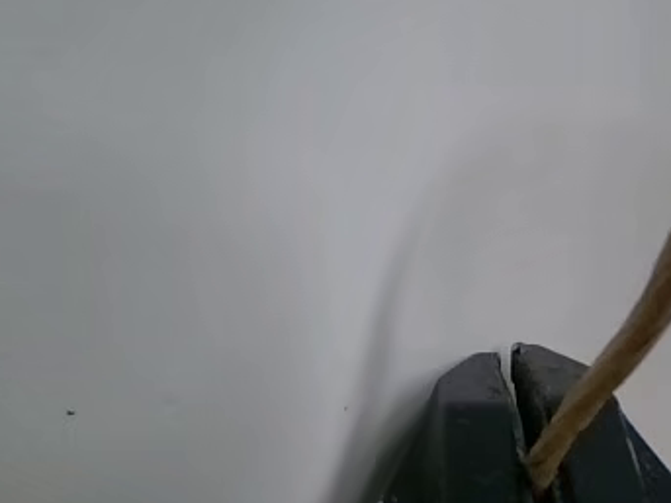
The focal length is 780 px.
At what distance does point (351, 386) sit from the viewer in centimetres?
9.2

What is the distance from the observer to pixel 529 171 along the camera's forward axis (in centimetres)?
11.2

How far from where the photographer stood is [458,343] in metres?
0.10

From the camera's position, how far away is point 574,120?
11.9 cm

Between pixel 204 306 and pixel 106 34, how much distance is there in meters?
0.03

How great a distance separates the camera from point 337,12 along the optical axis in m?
0.10

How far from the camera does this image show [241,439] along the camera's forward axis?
85 millimetres

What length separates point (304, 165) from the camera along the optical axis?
0.10 meters

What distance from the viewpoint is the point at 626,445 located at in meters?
0.07

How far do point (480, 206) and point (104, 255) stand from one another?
50 mm

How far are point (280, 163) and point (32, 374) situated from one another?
35 mm

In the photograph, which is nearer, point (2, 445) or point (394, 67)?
point (2, 445)

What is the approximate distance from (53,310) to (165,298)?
0.01 m

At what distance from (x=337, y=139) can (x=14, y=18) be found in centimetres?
3.7

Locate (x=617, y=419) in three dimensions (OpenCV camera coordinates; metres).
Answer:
(0.027, 0.016, 0.071)

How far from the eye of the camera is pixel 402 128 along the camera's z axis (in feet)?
0.34

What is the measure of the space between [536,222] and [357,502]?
4.8 cm

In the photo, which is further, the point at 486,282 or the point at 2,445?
the point at 486,282

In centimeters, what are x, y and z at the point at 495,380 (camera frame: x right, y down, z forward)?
(1.7, 1.4, 8.2)

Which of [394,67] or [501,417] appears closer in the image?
[501,417]

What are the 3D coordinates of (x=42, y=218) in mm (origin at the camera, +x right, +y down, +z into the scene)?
(-29, -3, 82)
